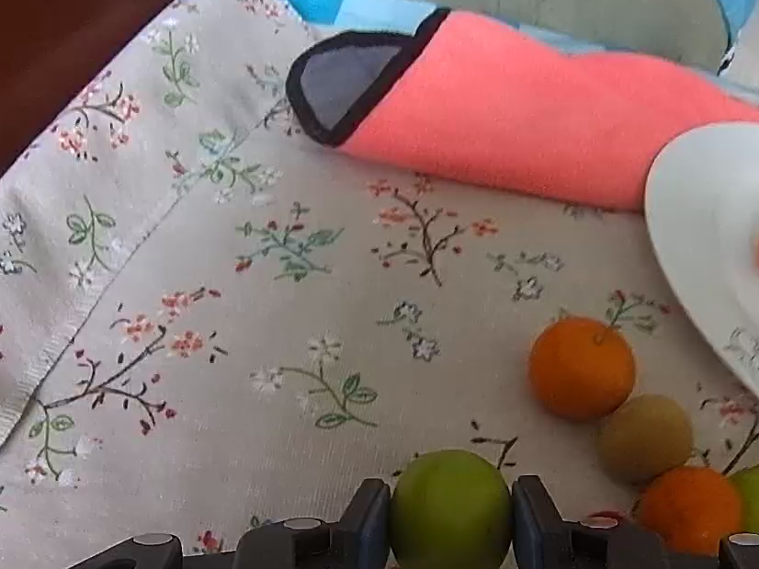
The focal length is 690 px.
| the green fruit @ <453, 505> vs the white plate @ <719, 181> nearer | green fruit |
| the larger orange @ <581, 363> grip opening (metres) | 0.033 |
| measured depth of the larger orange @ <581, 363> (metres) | 0.204 |
